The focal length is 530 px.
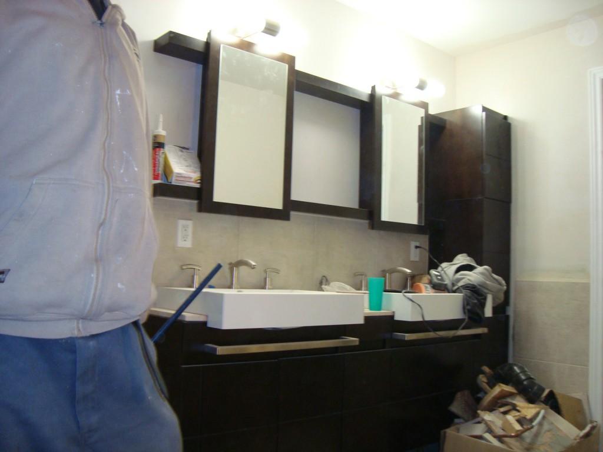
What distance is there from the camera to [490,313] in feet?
8.74

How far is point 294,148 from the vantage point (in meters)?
2.51

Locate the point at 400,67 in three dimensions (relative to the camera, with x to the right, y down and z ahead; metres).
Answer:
(0.57, -0.91, 3.04)

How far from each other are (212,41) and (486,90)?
1900 mm

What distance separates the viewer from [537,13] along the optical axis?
2.83 m

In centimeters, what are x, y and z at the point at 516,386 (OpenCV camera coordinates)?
(103, 77, 254)

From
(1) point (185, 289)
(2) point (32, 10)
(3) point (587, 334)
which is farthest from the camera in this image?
(3) point (587, 334)

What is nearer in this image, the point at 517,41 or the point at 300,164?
the point at 300,164

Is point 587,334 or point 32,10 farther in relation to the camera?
point 587,334

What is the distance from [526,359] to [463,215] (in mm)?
860

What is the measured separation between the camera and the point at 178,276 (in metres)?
2.06

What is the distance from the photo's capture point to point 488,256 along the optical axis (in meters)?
2.86

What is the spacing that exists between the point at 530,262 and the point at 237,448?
2.04 meters

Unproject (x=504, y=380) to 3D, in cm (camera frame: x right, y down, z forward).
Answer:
(100, 76, 261)

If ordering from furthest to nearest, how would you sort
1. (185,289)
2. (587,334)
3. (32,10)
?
(587,334) → (185,289) → (32,10)

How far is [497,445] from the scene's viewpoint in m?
2.12

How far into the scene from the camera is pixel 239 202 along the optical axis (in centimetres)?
215

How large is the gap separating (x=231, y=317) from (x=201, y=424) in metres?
0.33

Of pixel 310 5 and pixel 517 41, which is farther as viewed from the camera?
pixel 517 41

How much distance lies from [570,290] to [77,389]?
8.75 feet

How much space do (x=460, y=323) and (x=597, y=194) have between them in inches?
40.6

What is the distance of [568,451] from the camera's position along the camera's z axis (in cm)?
217

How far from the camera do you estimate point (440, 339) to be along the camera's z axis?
7.96 feet
